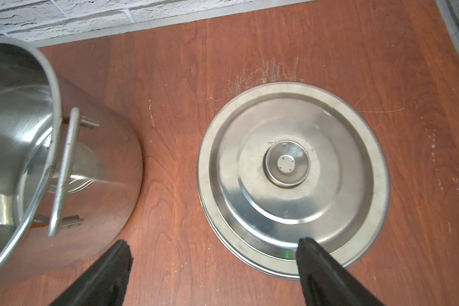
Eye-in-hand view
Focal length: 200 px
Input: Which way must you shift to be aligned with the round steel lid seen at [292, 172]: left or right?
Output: Right
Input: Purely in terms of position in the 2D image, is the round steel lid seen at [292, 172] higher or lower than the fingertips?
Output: Higher
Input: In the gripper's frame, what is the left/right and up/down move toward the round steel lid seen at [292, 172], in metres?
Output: Right by 0.096 metres, then down by 0.063 metres
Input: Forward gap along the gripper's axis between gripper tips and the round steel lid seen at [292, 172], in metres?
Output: 0.150 metres
